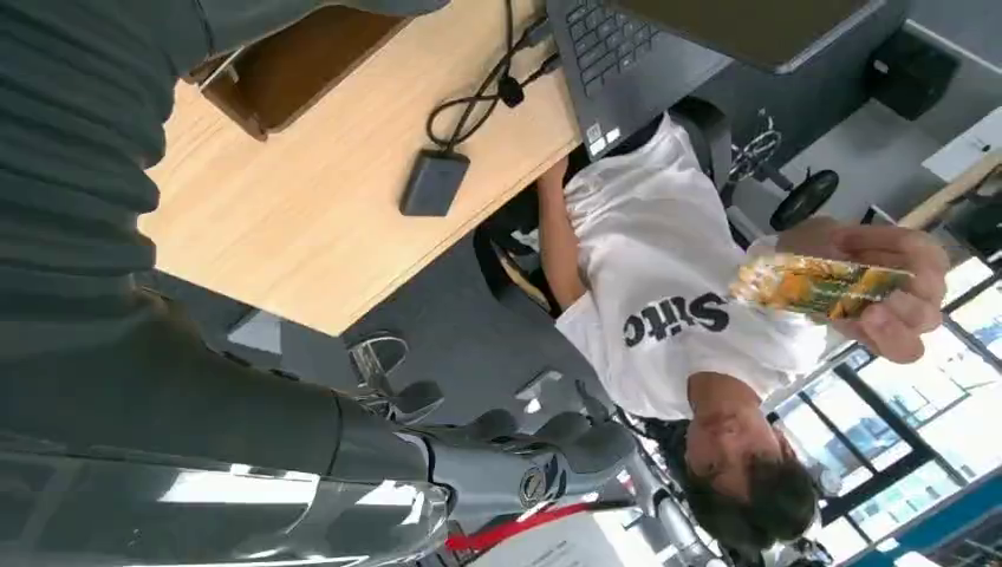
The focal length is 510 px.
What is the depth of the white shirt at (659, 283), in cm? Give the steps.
True size: about 40.7 cm
Edges: (580, 171), (722, 372)
Size in pixels = sqrt((722 - 580)^2 + (372 - 171)^2) = 246 px
Depth = focal length * true size / size in pixels = 510 * 40.7 / 246 = 84.4 cm
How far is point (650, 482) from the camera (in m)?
1.793
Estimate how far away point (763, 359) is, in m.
0.775
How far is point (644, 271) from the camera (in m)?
0.876
